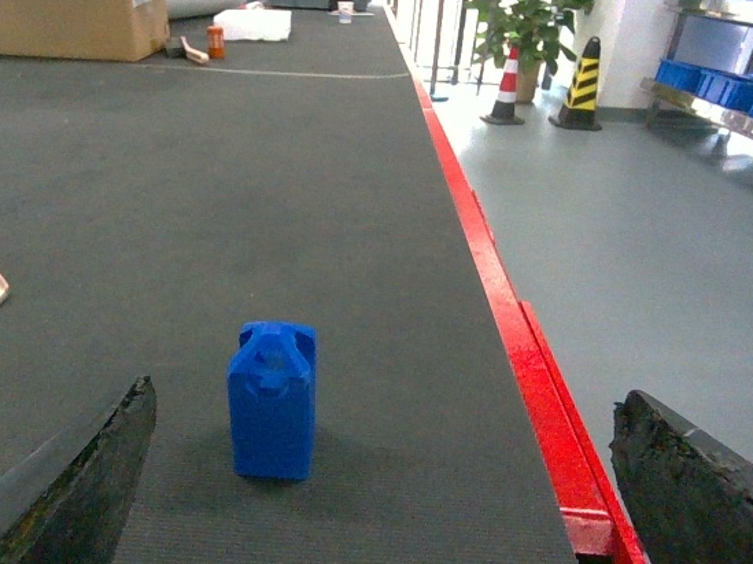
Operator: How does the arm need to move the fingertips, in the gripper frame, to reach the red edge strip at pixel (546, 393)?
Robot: Head 5.7 inches right, 9.0 inches down and 8.8 inches forward.
